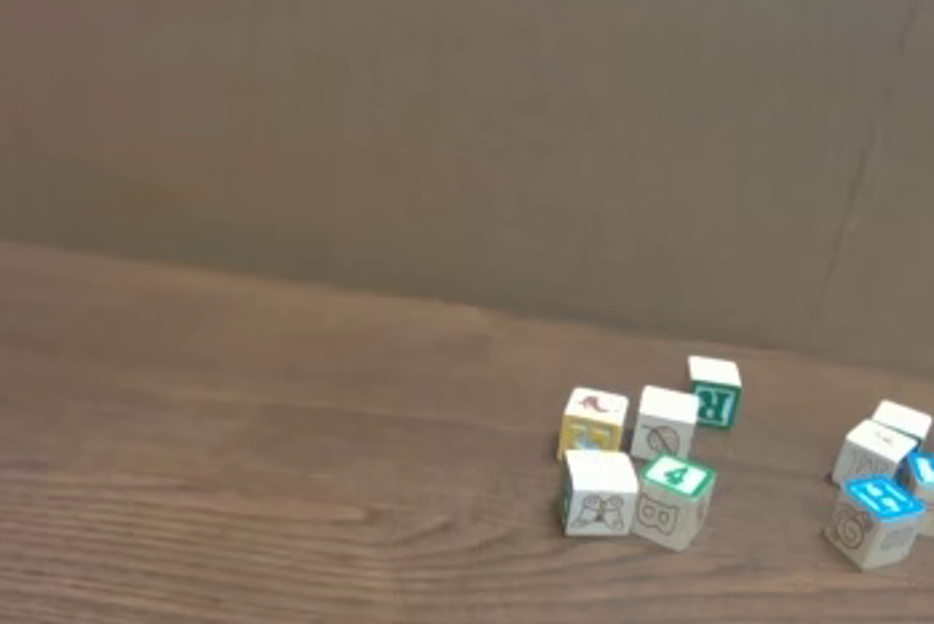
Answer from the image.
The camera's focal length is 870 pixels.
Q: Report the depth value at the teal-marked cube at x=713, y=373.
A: 504 millimetres.
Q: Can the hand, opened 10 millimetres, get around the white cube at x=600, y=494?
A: no
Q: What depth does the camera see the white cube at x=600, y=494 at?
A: It's about 391 millimetres away.
